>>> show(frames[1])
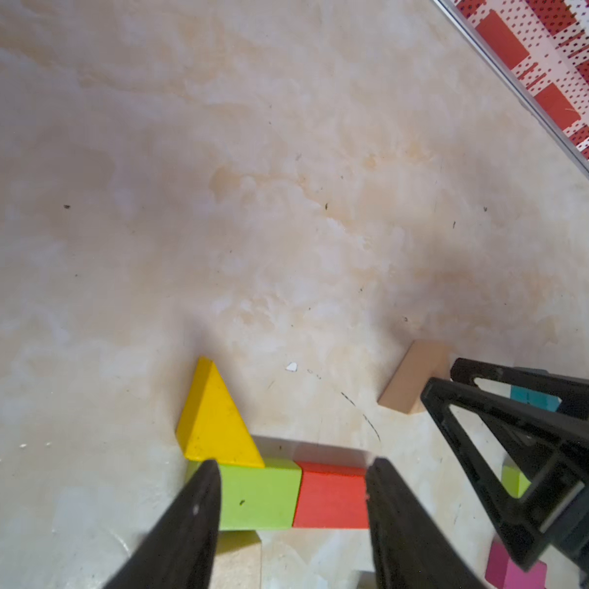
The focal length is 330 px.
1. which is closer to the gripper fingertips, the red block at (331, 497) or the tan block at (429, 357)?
The red block
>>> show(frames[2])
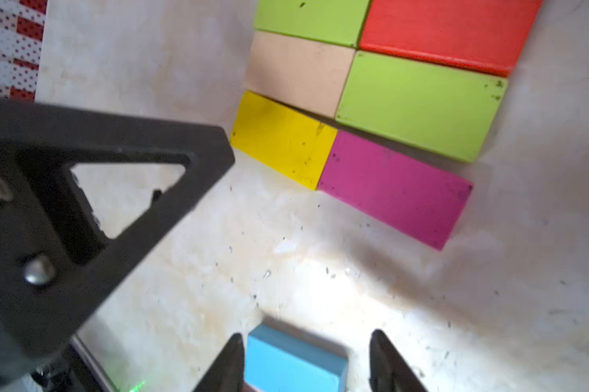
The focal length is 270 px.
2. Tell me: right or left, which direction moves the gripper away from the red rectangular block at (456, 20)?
Left
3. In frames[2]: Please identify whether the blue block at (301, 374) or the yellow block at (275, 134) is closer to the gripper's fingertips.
The blue block
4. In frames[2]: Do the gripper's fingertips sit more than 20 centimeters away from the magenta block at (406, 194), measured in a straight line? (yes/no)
No
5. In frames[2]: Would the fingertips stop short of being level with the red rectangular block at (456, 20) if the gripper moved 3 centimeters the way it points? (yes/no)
Yes
